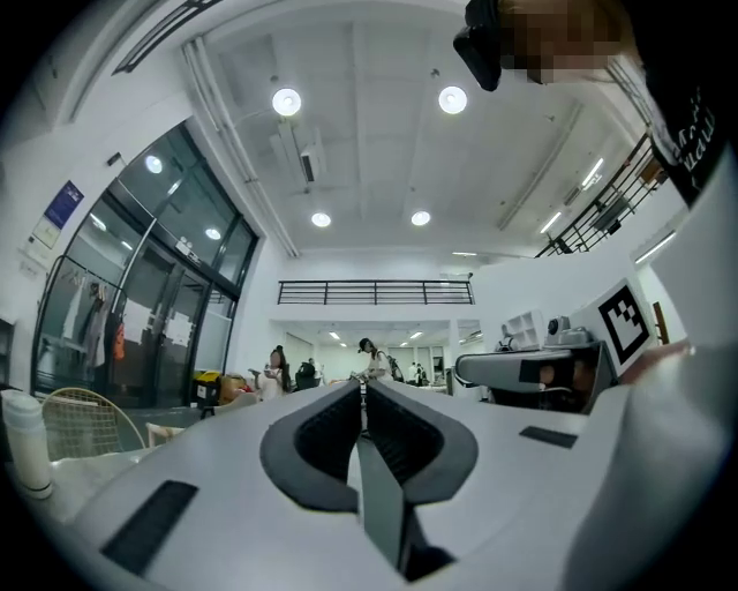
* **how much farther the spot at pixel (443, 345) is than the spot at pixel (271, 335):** 8.8 ft
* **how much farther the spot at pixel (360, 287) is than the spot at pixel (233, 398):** 8.5 ft
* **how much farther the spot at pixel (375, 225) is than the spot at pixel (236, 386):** 10.0 ft
